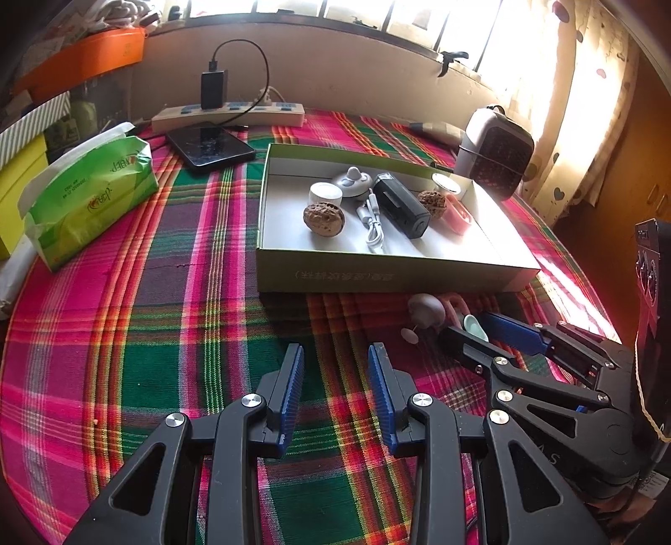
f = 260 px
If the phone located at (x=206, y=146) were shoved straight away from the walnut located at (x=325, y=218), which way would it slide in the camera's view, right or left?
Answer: left
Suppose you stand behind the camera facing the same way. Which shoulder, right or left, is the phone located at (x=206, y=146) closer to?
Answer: left
